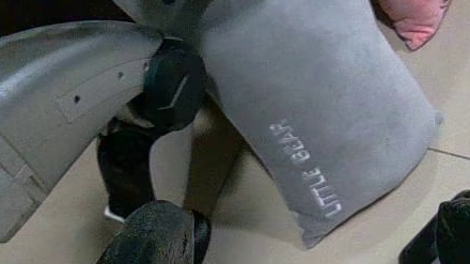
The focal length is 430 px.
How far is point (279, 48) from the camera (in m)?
0.444
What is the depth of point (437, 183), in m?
0.585
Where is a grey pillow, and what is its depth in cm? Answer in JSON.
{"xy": [314, 88], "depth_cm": 47.0}
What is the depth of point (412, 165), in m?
0.567
